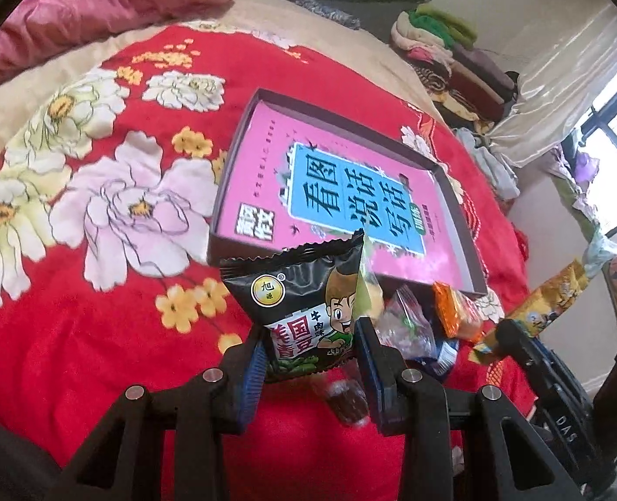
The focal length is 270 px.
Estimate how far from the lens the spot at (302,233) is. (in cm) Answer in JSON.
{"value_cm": 23.7}
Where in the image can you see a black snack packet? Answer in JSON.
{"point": [308, 300]}
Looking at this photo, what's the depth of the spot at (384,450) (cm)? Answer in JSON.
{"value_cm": 17.0}
